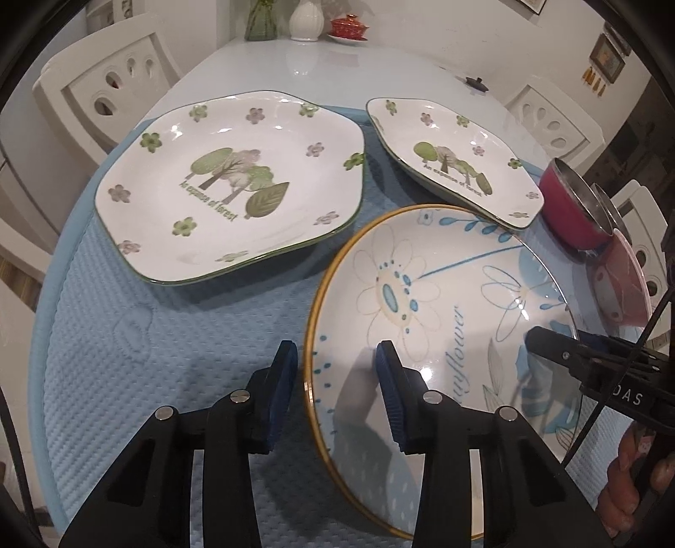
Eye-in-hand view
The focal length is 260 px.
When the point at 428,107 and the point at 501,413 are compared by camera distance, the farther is the point at 428,107.
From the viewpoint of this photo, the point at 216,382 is 108 mm away.
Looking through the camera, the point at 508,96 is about 517 mm away.
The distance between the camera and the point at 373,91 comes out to 294 mm.
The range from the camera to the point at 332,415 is 90 mm.
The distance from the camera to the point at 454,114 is 228 mm.
